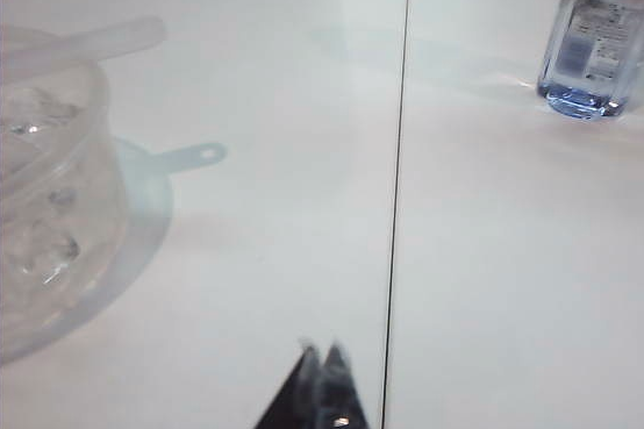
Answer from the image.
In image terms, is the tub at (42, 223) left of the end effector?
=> yes
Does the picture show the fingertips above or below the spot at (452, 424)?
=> above
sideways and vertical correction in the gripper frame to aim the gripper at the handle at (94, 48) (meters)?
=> left: 0.208 m and down: 0.062 m
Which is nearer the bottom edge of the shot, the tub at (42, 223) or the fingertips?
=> the fingertips
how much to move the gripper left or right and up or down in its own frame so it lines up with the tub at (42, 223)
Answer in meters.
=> left: 0.125 m and down: 0.053 m
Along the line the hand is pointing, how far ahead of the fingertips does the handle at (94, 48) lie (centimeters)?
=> ~31.5 cm
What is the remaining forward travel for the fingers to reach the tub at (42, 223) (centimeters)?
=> ~10.0 cm
